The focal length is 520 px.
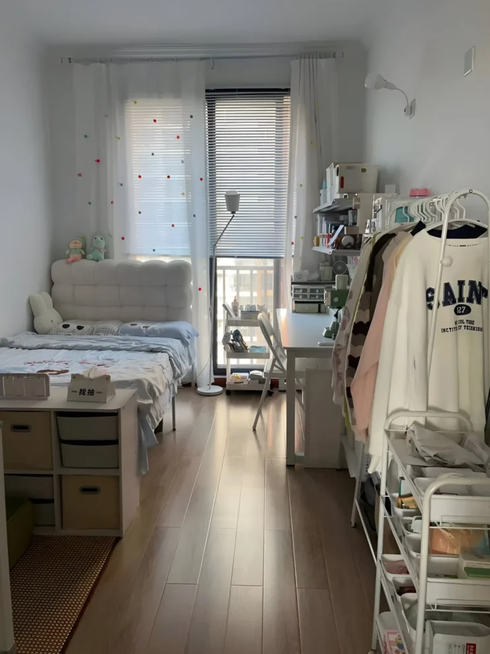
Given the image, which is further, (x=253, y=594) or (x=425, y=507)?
(x=253, y=594)

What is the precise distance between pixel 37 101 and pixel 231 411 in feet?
9.89

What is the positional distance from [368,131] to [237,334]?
196 centimetres

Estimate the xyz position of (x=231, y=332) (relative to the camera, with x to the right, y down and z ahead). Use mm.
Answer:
(-117, 49, 4523)

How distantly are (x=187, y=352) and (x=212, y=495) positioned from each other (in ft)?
4.55

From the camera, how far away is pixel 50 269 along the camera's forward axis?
4569 mm

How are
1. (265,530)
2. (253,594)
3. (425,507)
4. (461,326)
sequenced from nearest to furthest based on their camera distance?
(425,507) < (461,326) < (253,594) < (265,530)

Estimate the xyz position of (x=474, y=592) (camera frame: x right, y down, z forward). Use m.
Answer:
(0.52, 0.60, 1.18)

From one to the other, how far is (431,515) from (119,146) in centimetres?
413

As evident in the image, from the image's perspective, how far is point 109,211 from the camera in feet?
14.9

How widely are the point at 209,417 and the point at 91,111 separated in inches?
110

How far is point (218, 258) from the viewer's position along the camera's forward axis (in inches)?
189

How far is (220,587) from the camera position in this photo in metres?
2.06

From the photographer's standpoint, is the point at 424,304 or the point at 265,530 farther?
the point at 265,530

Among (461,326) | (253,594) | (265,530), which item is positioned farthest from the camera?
(265,530)

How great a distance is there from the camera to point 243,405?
433 cm

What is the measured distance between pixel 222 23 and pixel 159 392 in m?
2.76

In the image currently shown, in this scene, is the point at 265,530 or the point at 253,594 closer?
the point at 253,594

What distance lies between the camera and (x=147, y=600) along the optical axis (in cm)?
197

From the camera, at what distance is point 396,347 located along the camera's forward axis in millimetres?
1636

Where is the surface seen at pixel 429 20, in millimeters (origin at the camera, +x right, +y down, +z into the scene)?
(933, -1545, 2619)

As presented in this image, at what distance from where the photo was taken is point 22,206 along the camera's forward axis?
409cm

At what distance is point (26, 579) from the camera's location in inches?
81.9
